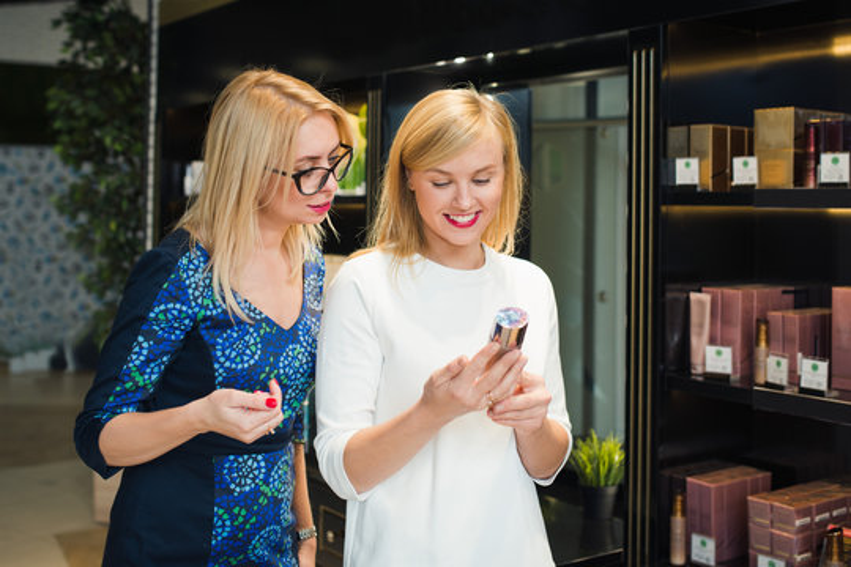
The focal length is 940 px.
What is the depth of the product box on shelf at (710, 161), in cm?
237.9
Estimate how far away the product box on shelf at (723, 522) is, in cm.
246.5
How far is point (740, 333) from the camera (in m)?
2.41
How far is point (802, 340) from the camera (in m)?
2.29
